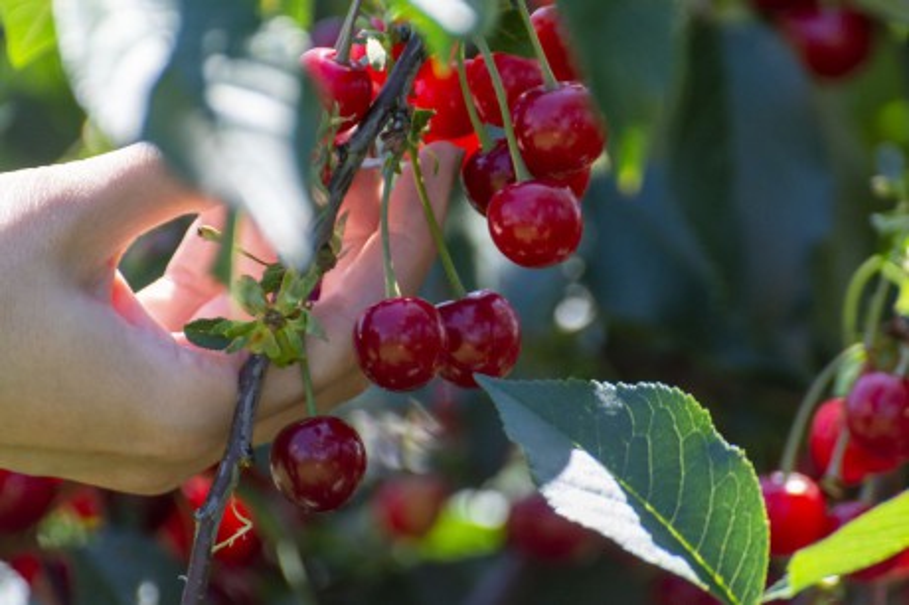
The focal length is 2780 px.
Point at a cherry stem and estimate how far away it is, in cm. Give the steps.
Location: (435, 228)
Endpoints: (410, 147), (459, 297)
Apparent size = √((459 − 410)² + (297 − 147)²) = 158 px
Physical size ≈ 3.5 cm
Depth = focal length × physical size / apparent size = 2780 × 3.5 / 158 = 61.6 cm
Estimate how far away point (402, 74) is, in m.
0.591
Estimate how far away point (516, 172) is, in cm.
60.3
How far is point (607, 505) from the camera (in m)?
0.563
